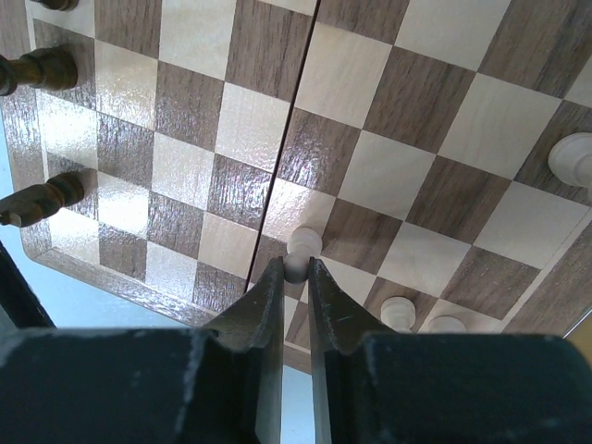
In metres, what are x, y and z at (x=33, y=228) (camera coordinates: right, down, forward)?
(-0.157, 0.003, 0.211)

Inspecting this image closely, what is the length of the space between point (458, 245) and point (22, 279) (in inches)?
12.23

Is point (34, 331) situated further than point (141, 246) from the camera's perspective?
No

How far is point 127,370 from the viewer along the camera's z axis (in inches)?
1.27

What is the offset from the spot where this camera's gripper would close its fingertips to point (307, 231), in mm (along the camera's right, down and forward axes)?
(5, -13, 13)

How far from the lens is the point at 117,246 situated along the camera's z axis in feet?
0.651

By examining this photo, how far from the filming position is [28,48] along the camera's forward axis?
158 mm

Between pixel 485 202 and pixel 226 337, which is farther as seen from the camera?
pixel 485 202

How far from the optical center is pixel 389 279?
16.6 centimetres

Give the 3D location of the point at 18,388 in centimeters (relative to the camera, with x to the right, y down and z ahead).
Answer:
(-2.5, 1.4, 3.2)

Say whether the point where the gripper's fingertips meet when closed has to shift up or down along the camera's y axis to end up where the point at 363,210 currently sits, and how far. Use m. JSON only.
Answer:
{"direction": "up", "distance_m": 0.023}

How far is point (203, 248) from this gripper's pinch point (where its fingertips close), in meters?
0.059

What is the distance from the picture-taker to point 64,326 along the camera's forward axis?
0.289 m

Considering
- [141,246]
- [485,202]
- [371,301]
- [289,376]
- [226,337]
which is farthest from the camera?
[289,376]

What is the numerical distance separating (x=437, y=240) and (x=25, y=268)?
11.38 inches

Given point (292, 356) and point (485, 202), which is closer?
point (485, 202)

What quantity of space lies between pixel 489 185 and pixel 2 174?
0.271m

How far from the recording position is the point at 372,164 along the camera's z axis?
0.143 meters

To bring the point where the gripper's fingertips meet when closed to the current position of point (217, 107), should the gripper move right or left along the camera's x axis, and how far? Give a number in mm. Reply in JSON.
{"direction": "left", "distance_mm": 32}

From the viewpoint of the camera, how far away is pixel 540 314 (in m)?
0.156

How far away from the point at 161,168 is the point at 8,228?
165 millimetres

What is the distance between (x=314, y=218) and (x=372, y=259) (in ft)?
0.105

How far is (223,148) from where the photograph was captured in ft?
0.511

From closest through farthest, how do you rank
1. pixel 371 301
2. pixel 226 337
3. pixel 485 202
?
pixel 226 337 < pixel 485 202 < pixel 371 301

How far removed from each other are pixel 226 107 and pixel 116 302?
7.23 inches

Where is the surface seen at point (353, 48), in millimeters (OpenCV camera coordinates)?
(19, -62, 126)

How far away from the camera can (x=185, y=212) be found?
0.578 feet
